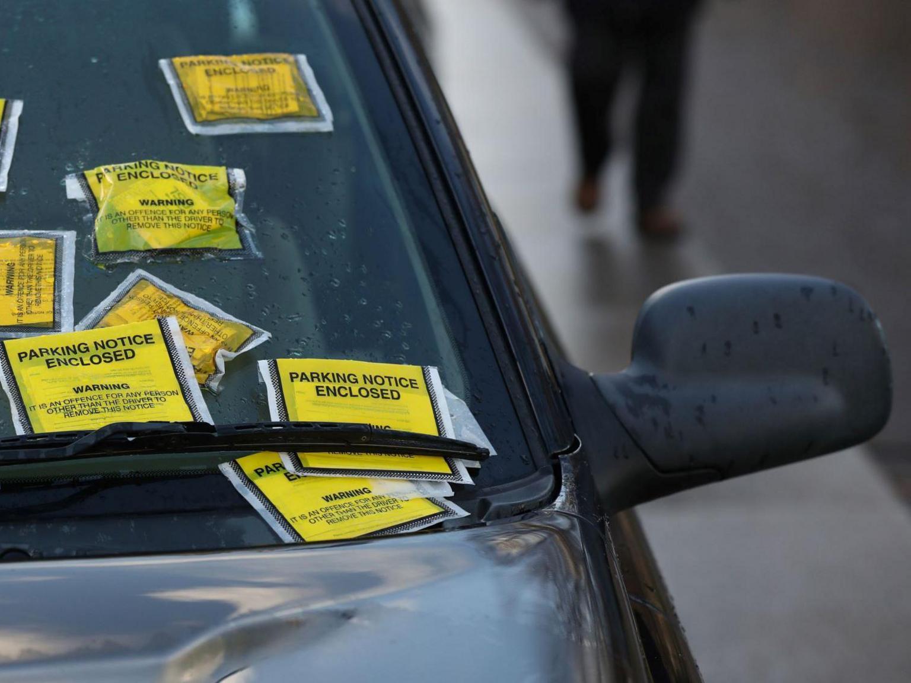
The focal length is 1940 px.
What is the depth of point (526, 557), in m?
1.44
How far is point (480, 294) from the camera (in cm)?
166.8
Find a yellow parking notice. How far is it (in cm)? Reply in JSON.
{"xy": [330, 503], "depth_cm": 148.2}
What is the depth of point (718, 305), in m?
1.72
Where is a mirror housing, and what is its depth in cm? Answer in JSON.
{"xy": [739, 384], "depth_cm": 170.8}
